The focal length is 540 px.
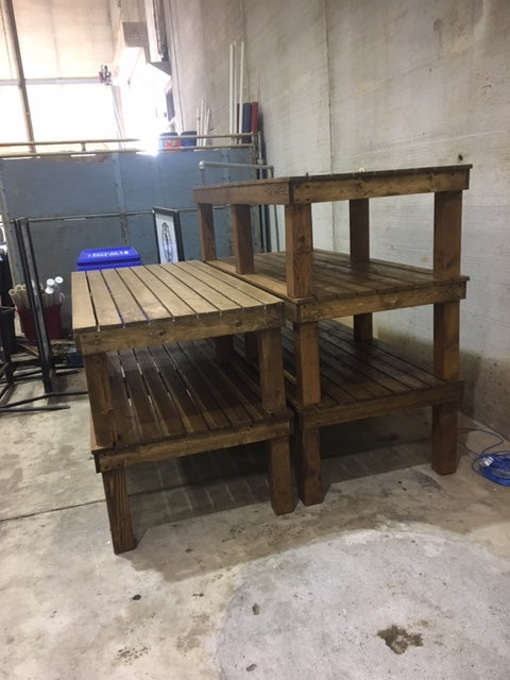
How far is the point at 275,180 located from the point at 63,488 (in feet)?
6.04

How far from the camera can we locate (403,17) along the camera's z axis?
123 inches

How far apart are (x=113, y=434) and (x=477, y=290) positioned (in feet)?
6.63

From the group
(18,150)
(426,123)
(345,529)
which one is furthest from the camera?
(18,150)

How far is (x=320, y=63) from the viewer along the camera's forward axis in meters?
4.26

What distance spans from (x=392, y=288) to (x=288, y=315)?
45 cm

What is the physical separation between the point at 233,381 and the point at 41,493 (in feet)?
3.61

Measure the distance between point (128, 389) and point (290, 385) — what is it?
32.1 inches

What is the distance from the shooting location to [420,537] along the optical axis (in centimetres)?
211

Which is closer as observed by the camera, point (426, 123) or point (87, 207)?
point (426, 123)

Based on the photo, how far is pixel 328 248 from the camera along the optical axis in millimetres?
4633

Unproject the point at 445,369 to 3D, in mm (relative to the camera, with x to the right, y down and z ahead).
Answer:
(863, 132, 2439)

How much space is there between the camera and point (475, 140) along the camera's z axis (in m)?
2.72

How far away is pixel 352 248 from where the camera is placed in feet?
9.95

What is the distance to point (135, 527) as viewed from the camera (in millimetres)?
2348

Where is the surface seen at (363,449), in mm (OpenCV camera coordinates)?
(579, 584, 2865)

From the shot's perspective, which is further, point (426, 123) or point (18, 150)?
point (18, 150)

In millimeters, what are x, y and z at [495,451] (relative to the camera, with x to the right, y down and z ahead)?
(1222, 564, 2738)

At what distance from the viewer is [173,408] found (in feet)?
7.89

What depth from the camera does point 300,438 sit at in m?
2.35

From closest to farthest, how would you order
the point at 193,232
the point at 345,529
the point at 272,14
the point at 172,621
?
the point at 172,621, the point at 345,529, the point at 272,14, the point at 193,232

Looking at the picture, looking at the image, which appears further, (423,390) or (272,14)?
(272,14)

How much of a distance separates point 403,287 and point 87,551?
1687 millimetres
